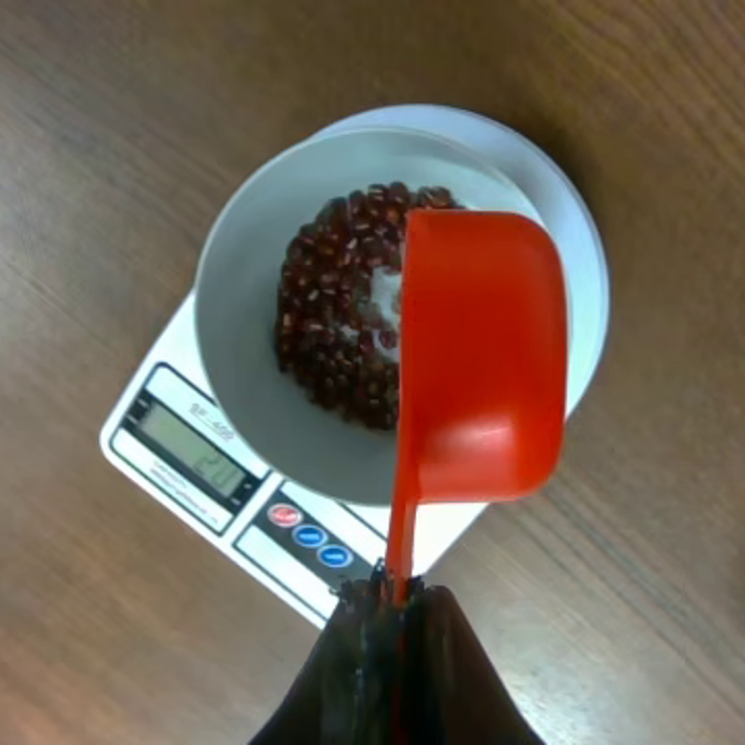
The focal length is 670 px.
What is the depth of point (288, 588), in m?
0.311
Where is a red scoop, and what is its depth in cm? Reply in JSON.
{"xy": [479, 352], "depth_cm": 11.5}
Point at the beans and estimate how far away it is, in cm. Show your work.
Position in the image: (323, 311)
Endpoints: (319, 407), (388, 186)
Size in the image = sqrt((388 - 319)^2 + (407 - 186)^2) = 232 px
Physical size: about 8.6 cm
Depth = focal length * physical size / size in the image = 670 * 8.6 / 232 = 24.8 cm
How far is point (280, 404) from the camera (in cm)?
24.5
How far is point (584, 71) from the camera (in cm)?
26.7
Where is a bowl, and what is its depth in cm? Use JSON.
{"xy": [241, 280], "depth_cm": 23.3}
